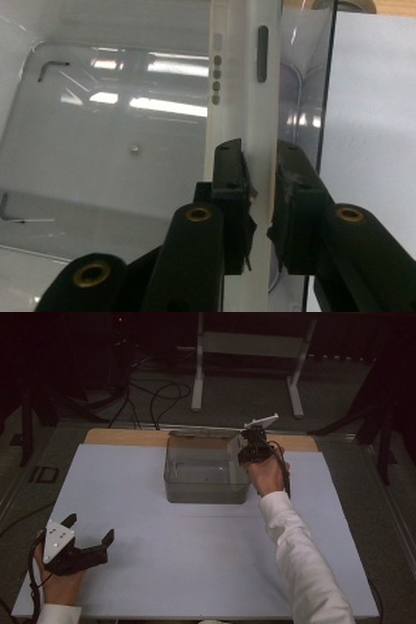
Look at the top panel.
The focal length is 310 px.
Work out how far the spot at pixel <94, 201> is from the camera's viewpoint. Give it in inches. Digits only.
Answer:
9.0
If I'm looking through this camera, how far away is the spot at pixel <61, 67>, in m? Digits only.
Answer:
0.253
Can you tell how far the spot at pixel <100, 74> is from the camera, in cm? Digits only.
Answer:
24.6
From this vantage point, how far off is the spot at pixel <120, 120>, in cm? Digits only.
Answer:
23.6
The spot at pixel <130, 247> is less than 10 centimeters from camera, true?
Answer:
Nope
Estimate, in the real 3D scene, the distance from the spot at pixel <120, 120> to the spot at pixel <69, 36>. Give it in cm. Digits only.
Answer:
8.9
